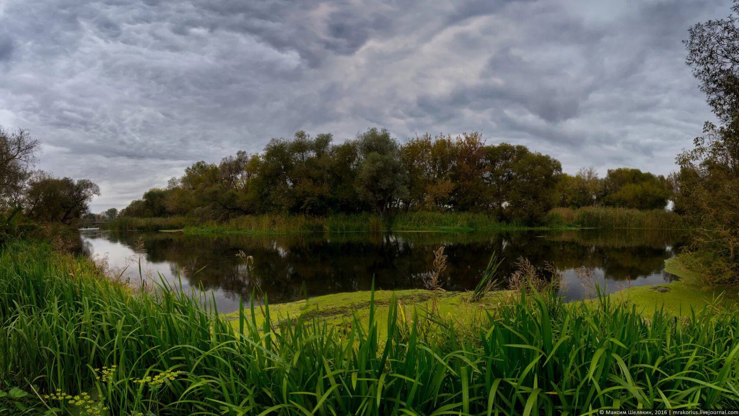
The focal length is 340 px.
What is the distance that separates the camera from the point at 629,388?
1.41 meters

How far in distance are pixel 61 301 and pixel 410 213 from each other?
24.0 meters

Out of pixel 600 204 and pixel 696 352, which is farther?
pixel 600 204

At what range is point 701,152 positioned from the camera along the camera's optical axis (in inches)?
277

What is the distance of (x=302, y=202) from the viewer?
27.2 m

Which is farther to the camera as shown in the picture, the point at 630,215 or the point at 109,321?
the point at 630,215

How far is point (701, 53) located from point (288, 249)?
46.1ft

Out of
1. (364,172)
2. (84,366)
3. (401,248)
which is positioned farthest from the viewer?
(364,172)

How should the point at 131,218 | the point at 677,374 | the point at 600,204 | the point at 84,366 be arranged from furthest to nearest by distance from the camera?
the point at 600,204 > the point at 131,218 > the point at 84,366 > the point at 677,374

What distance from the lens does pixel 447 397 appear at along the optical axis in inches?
67.0

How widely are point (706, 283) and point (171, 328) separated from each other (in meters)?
8.81

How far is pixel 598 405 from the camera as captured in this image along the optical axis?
1.69 m

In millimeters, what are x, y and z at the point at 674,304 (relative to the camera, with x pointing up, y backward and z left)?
(-1444, -5105, -4580)

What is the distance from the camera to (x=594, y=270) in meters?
8.84

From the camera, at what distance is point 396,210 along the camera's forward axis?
92.6ft

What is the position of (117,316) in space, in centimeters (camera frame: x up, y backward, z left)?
(-89, -282, 209)

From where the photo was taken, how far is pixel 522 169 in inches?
1133

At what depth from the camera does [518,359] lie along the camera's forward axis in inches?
68.1

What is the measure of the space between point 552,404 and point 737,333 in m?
1.63

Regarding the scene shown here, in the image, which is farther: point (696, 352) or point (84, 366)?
point (84, 366)

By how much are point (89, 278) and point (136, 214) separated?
5188 centimetres

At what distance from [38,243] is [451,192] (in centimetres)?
2547

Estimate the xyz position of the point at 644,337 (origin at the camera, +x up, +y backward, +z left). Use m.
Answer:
(-0.87, -2.30, -1.86)
